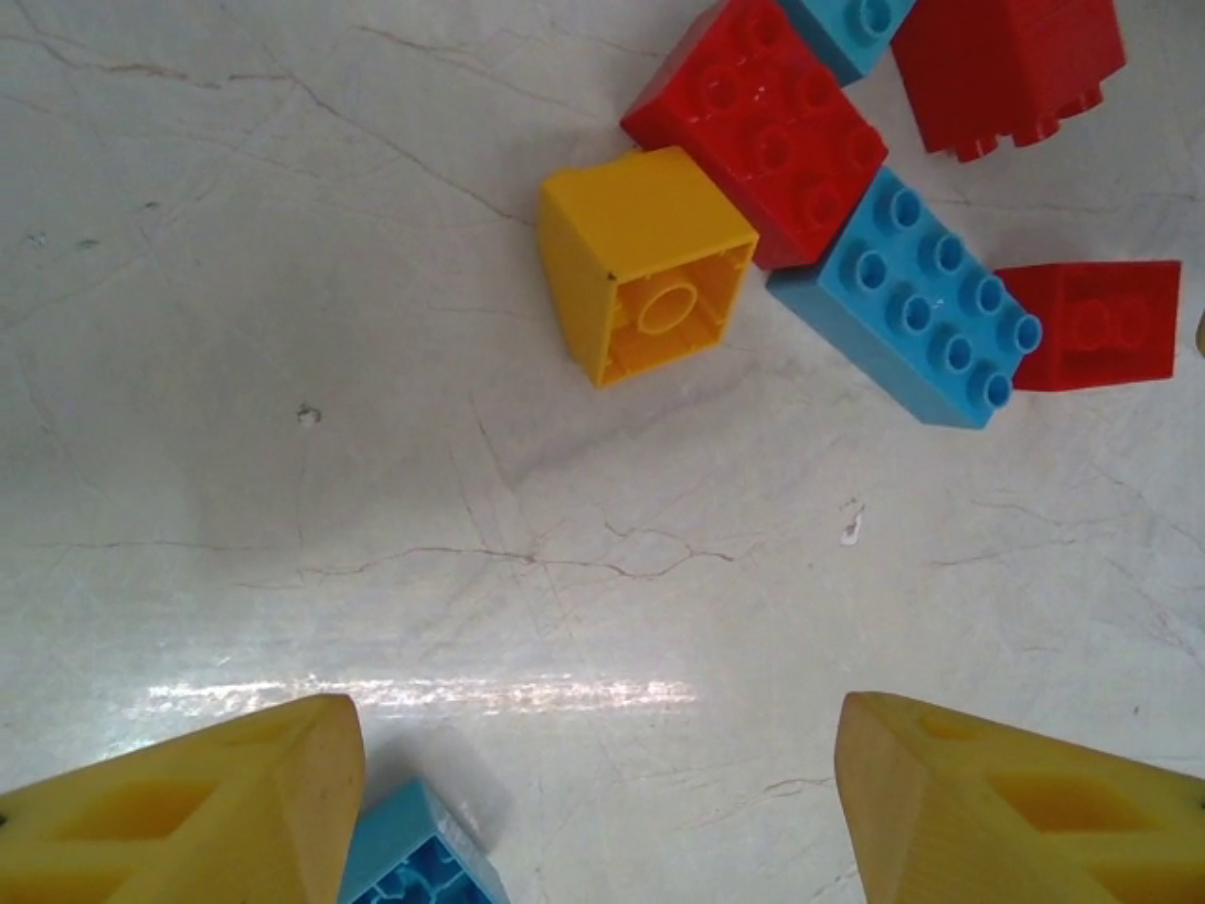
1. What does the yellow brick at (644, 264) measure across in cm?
around 4.2 cm
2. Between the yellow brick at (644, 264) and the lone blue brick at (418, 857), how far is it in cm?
around 12.4 cm
